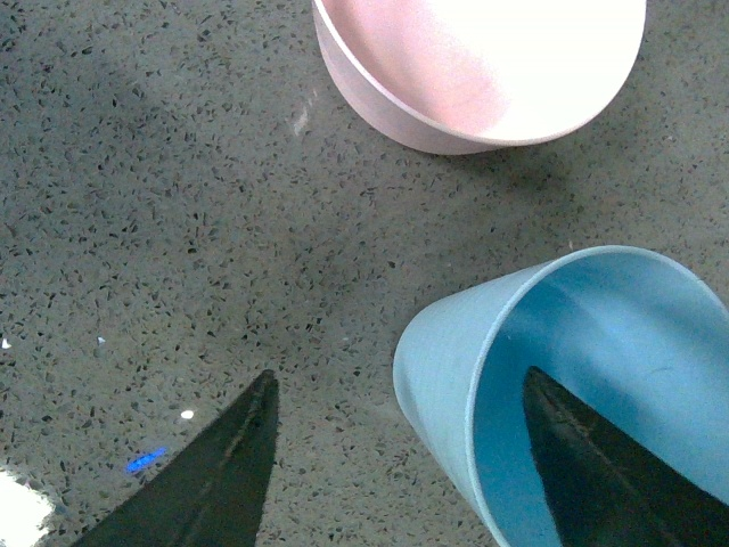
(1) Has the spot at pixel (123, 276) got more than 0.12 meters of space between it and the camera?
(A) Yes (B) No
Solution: A
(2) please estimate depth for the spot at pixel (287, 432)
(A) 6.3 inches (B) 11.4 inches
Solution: A
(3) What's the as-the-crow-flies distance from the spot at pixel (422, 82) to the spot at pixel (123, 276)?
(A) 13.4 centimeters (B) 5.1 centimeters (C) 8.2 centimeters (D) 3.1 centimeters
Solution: A
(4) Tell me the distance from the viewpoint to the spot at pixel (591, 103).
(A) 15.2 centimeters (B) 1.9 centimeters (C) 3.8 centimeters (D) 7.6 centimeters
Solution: A
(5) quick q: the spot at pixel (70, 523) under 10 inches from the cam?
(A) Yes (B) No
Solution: A
